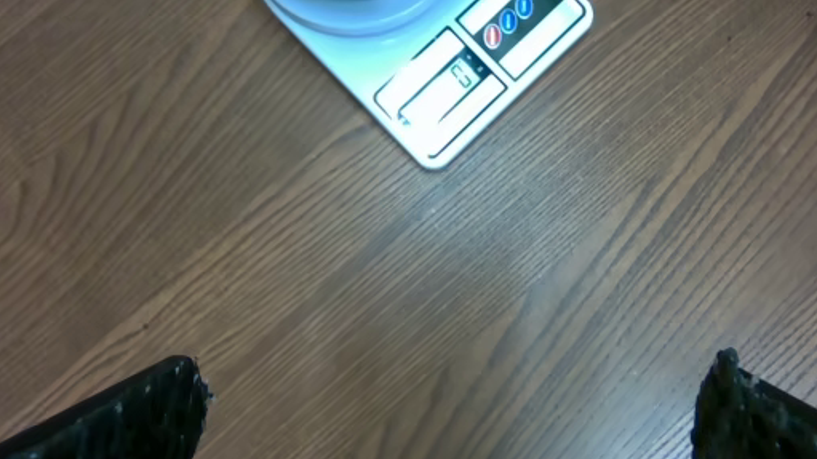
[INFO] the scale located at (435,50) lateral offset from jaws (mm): 14 to the left
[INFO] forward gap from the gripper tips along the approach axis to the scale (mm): 269
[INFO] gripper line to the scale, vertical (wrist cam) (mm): 14 up
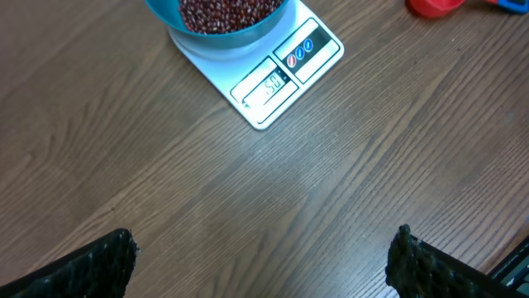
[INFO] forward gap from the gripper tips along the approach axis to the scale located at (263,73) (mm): 267
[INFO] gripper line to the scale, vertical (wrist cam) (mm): 11 up
